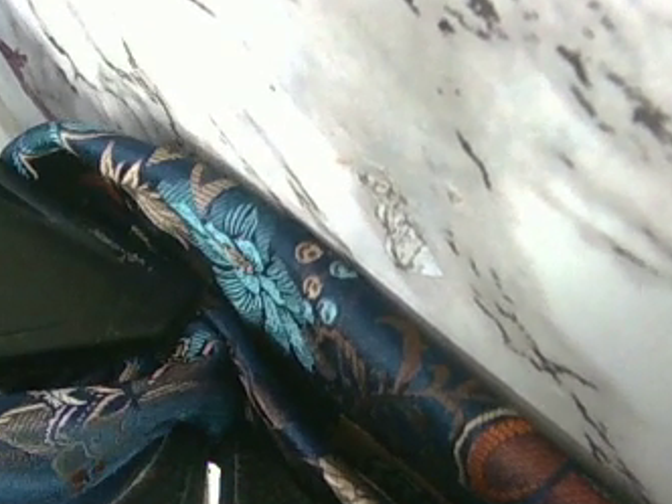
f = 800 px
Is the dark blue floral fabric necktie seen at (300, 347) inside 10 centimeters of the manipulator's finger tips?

Yes

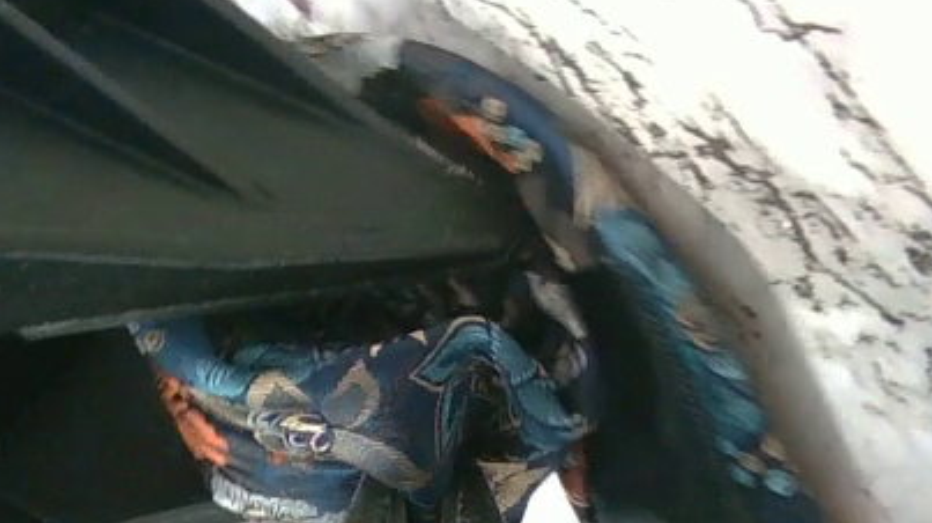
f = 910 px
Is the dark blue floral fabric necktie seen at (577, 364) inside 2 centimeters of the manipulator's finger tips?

No

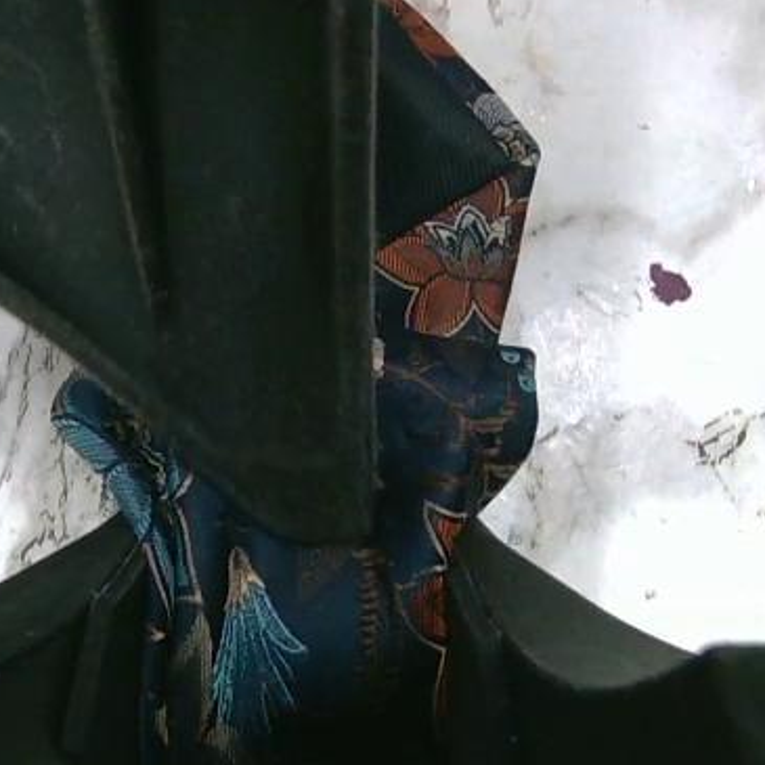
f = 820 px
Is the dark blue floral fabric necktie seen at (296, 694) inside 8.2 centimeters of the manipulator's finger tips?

Yes

